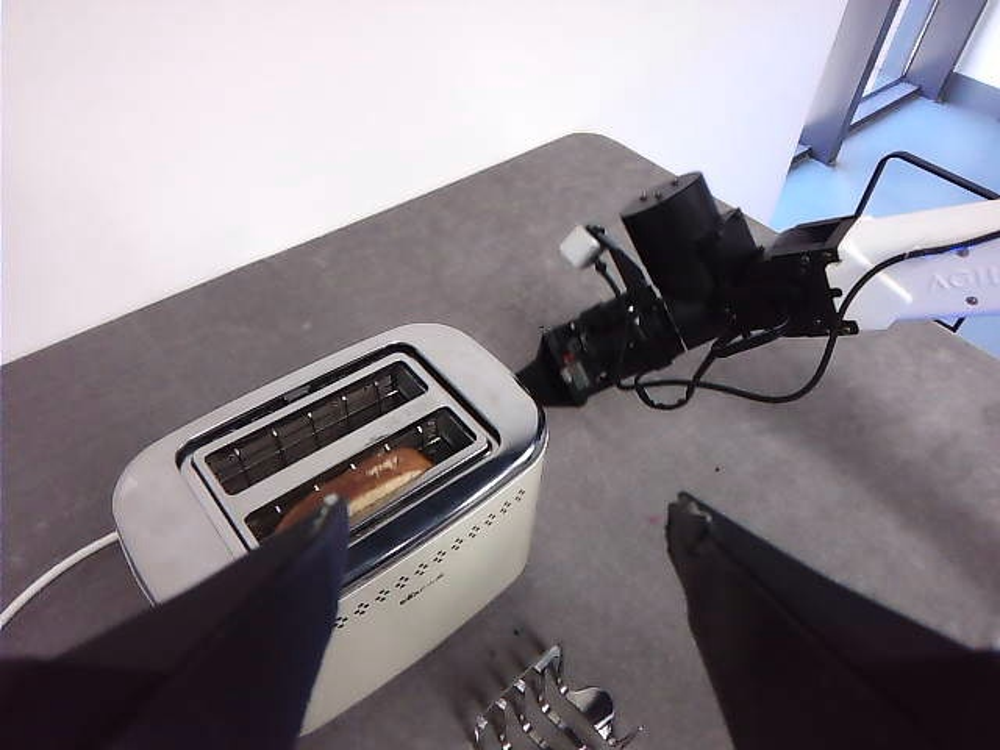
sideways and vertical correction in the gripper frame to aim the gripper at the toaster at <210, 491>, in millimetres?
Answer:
left by 176 / down by 137
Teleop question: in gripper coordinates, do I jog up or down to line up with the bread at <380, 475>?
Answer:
down
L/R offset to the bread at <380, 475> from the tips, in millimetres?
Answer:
left by 81
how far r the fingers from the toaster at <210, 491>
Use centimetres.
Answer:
33.6
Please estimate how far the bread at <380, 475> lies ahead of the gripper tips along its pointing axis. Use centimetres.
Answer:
27.3
